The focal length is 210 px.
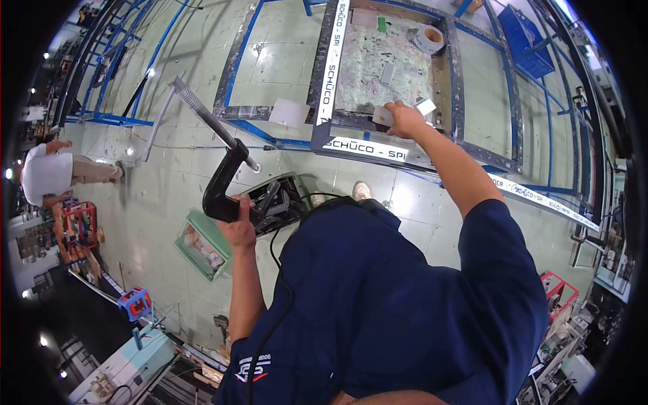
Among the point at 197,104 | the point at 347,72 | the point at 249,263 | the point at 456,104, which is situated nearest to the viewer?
the point at 197,104

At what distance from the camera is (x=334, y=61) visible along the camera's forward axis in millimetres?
439

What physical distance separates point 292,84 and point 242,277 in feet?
4.737

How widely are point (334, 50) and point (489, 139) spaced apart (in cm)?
163.6

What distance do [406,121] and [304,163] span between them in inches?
39.77

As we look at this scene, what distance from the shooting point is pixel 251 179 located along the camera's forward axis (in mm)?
1469

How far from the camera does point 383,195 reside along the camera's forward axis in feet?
4.611

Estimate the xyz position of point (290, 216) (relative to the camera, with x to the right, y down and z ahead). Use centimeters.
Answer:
(-20.4, 6.1, 128.8)

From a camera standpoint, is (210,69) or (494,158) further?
(210,69)

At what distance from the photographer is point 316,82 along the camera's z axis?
1.833ft

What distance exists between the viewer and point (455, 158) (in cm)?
33.3

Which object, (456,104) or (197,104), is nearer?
(197,104)

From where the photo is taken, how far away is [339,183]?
1423mm

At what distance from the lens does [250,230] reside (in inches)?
15.84

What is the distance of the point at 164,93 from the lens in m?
1.484

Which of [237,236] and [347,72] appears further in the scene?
[347,72]

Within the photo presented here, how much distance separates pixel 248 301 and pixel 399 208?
1.256 m

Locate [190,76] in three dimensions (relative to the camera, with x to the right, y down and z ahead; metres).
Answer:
(-1.300, -1.277, 1.413)

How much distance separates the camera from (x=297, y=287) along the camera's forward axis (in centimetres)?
27.7

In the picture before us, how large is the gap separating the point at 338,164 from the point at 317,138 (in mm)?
948

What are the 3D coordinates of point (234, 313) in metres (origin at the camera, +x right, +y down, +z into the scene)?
(-0.197, 0.239, 0.388)

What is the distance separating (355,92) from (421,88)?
0.863ft

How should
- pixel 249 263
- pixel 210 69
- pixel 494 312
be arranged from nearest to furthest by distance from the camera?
pixel 494 312
pixel 249 263
pixel 210 69
